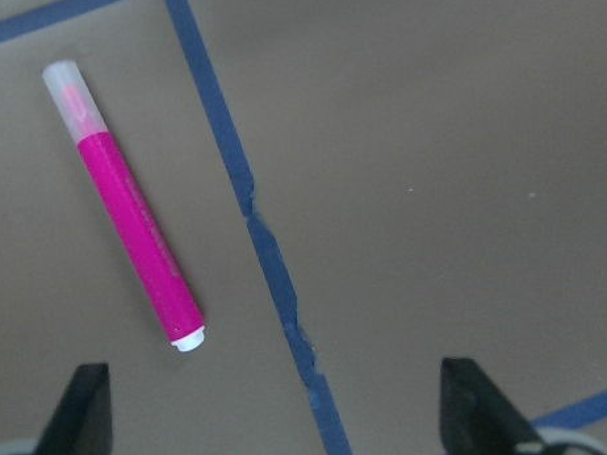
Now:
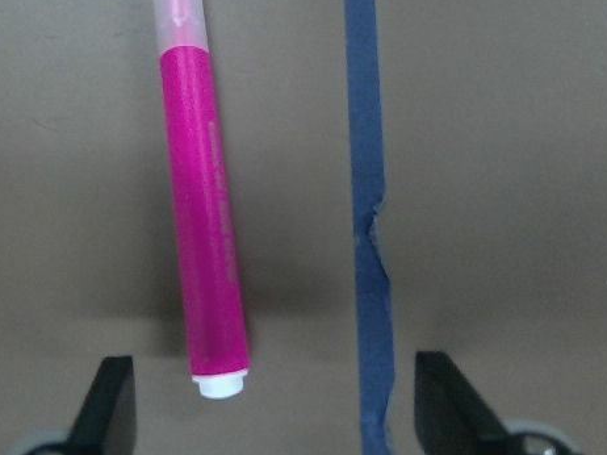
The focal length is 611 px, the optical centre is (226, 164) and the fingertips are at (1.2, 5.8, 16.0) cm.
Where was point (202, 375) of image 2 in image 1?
[177, 339]
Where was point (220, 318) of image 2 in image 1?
[176, 301]
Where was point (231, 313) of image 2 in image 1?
[183, 296]
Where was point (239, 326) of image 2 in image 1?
[190, 302]
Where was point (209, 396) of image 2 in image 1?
[185, 350]
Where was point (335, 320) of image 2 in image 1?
[248, 274]
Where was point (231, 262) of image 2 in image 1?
[172, 263]
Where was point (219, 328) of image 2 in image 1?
[178, 307]
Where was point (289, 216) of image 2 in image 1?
[199, 218]
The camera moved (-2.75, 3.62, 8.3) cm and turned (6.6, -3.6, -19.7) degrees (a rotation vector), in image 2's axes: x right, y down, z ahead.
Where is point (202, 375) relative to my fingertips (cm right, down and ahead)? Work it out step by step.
Same point in image 1: (177, 339)
Lens distortion: small
With the camera's turn undone = (177, 339) rotated by (-6.6, 3.6, 19.7) degrees = (144, 394)
Parallax in x = 144 - 202 = -58 px
Pixels from centre = 144 - 226 = -82 px
Depth = (focal length * move right - pixels from centre * move ahead) / parallax = (611 * (-2.75) - (-82) * 8.3) / (-58) = (-1680.25 - (-680.6)) / (-58) = -999.65 / (-58) = 17.2 cm
Right of the camera = (x - centre x) * depth / focal length = (202 - 226) * 17.2 / 611 = -0.7 cm
Down from the camera = (y - centre y) * depth / focal length = (375 - 164) * 17.2 / 611 = 5.9 cm
Offset = (right, down, depth) - fingertips = (-0.7, 5.9, 17.2) - (1.2, 5.8, 16.0) = (-1.9, 0.1, 1.2) cm
Is that point where the fingertips would close? maybe
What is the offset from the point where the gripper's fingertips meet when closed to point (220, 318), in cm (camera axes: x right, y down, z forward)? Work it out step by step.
Same point in image 1: (176, 301)
Lens distortion: small
With the camera's turn undone = (176, 301) rotated by (-6.6, 3.6, 19.7) degrees = (156, 356)
Parallax in x = 156 - 220 = -64 px
Pixels from centre = 156 - 226 = -70 px
Depth = (focal length * move right - pixels from centre * move ahead) / parallax = (611 * (-2.75) - (-70) * 8.3) / (-64) = (-1680.25 - (-581)) / (-64) = -1099.25 / (-64) = 17.2 cm
Right of the camera = (x - centre x) * depth / focal length = (220 - 226) * 17.2 / 611 = -0.2 cm
Down from the camera = (y - centre y) * depth / focal length = (318 - 164) * 17.2 / 611 = 4.3 cm
Offset = (right, down, depth) - fingertips = (-0.2, 4.3, 17.2) - (1.2, 5.8, 16.0) = (-1.4, -1.5, 1.2) cm
Is that point where the fingertips would close? maybe
